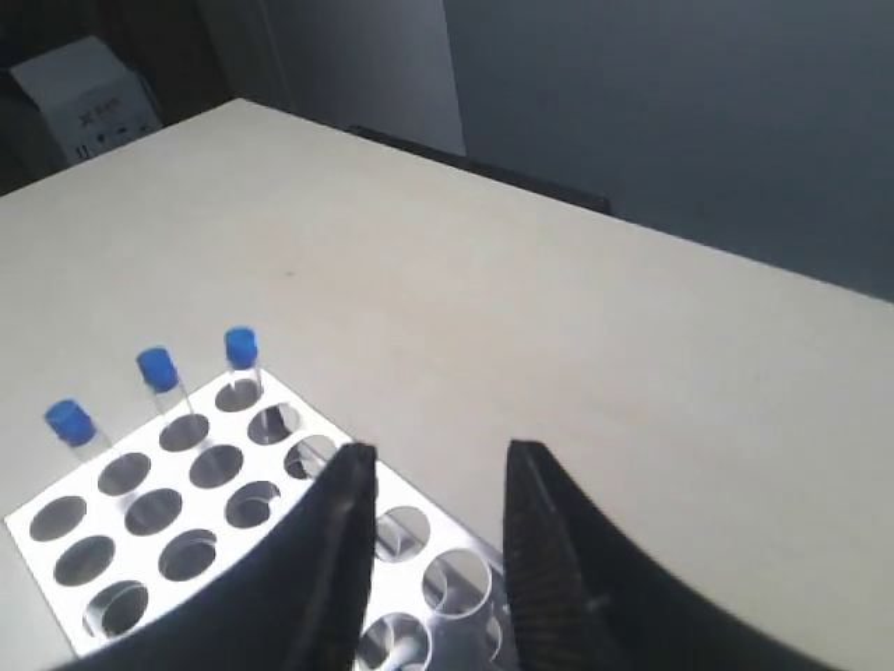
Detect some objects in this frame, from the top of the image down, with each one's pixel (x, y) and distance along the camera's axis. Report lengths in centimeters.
- white box: [76, 102]; 141.1 cm
- clear vial blue cap: [240, 343]; 26.7 cm
- clear vial blue cap: [155, 365]; 26.4 cm
- clear vial blue cap: [70, 422]; 24.3 cm

